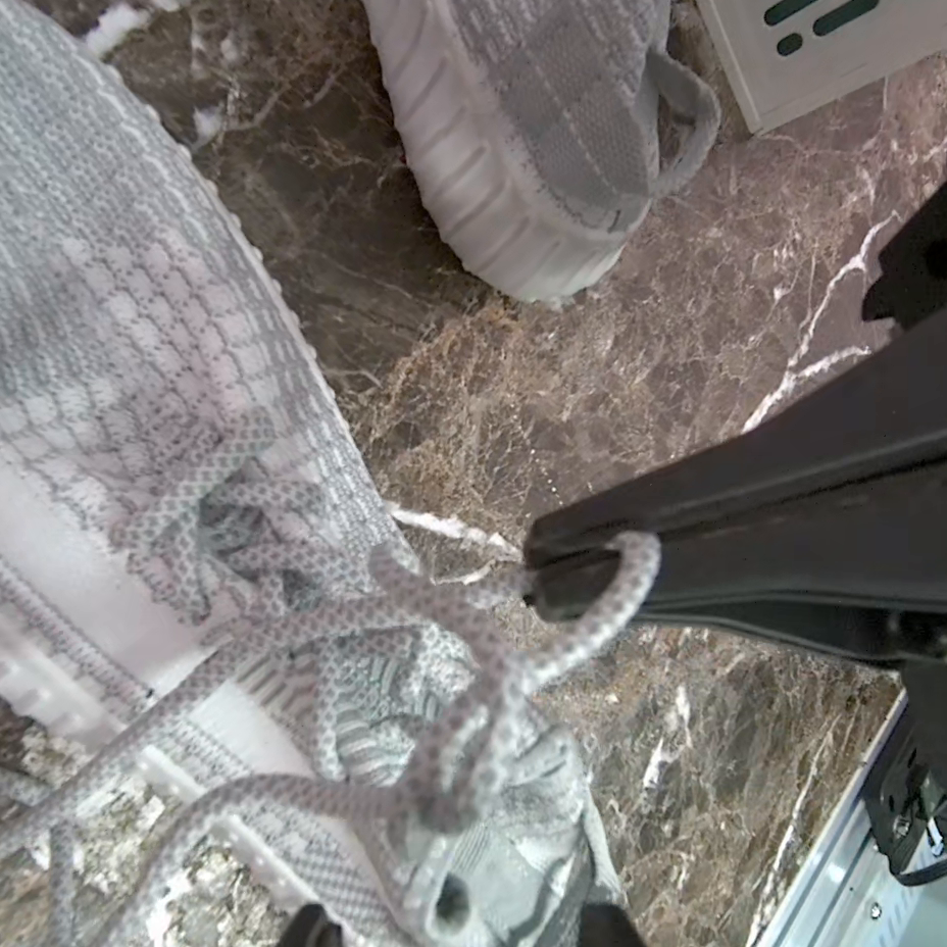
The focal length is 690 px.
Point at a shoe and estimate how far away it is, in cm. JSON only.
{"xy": [520, 32], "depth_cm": 15.8}
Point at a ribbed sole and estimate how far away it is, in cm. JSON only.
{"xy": [514, 236], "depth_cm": 19.3}
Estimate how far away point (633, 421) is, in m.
0.269
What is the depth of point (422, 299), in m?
0.209
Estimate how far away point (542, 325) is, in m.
0.237
